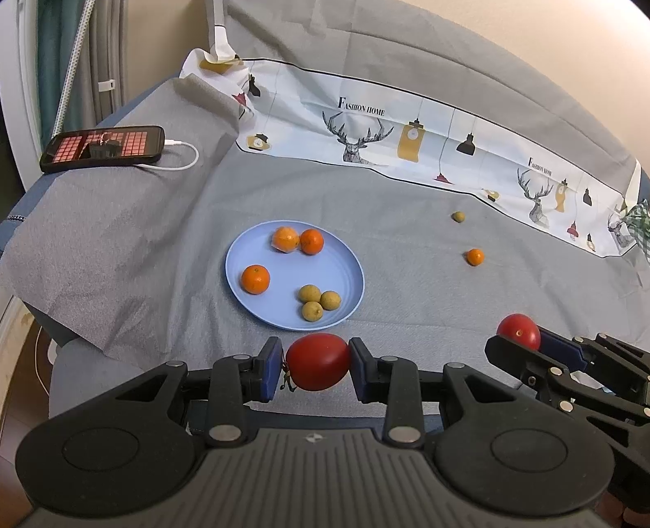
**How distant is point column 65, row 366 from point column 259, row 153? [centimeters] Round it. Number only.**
56

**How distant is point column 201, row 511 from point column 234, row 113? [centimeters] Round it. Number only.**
57

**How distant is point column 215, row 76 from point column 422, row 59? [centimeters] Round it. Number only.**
49

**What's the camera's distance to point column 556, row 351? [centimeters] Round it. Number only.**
14

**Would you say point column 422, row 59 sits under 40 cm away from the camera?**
no

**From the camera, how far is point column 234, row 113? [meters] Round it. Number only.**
0.49

